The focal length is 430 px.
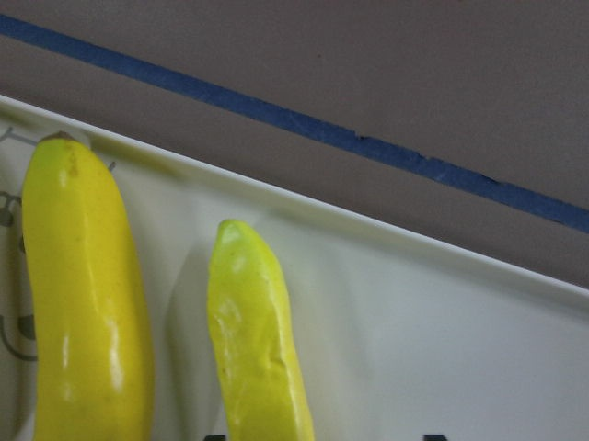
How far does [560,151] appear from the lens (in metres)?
0.191

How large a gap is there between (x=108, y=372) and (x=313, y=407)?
86 mm

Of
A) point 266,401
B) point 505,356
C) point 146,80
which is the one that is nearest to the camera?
point 266,401

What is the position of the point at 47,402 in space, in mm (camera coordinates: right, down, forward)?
(-91, 66, 157)

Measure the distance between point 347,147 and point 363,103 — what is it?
0.022 meters

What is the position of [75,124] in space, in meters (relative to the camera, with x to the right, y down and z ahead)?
(-0.102, -0.046, 0.199)

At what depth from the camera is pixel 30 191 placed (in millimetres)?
171

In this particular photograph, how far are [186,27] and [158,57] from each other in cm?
2.0

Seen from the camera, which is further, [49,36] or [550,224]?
[49,36]

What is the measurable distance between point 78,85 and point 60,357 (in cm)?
12.8

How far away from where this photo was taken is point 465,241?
190mm

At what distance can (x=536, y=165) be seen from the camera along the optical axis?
0.191 m

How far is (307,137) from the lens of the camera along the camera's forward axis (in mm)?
199

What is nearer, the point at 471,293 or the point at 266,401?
the point at 266,401

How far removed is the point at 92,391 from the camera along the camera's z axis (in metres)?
0.156

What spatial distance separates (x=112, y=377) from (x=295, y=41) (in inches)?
6.49

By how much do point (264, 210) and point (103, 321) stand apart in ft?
0.261

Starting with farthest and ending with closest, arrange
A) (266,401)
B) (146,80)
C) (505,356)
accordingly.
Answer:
(146,80), (505,356), (266,401)

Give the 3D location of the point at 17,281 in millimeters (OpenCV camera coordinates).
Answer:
(-130, 28, 200)

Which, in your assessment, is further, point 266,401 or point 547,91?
point 547,91

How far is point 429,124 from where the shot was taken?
196 millimetres

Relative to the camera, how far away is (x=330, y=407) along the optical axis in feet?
0.610

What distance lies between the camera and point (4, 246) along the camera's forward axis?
20.2 centimetres
